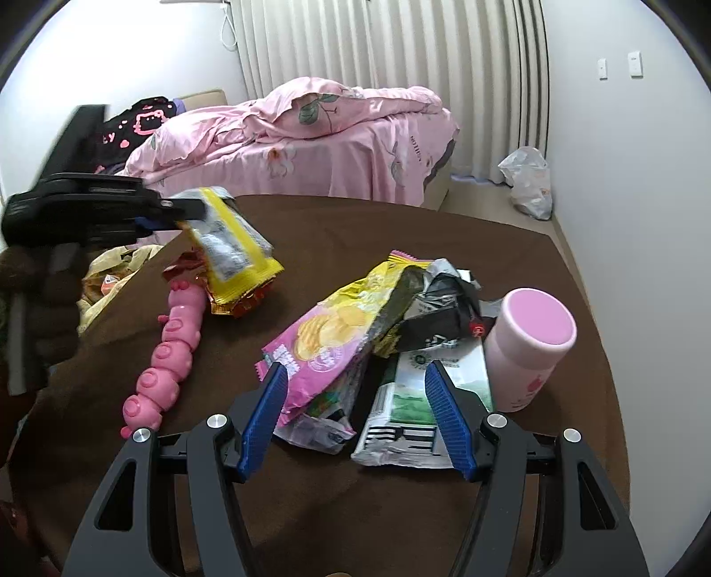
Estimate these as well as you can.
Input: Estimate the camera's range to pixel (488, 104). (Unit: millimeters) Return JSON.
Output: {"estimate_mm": 1456}
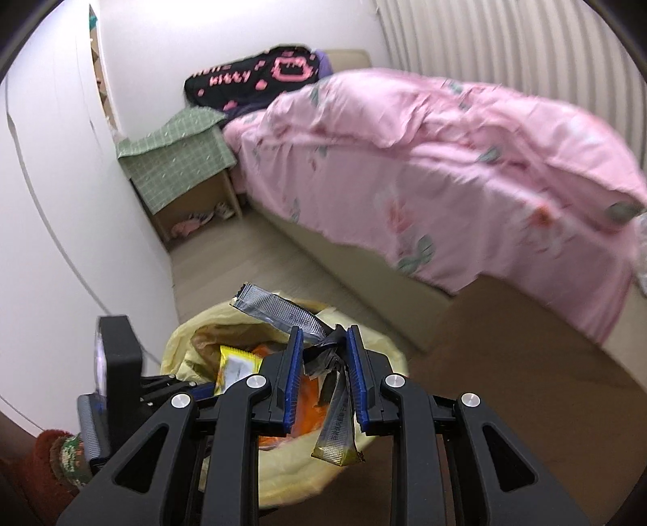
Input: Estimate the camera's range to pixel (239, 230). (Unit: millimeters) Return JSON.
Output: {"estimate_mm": 1503}
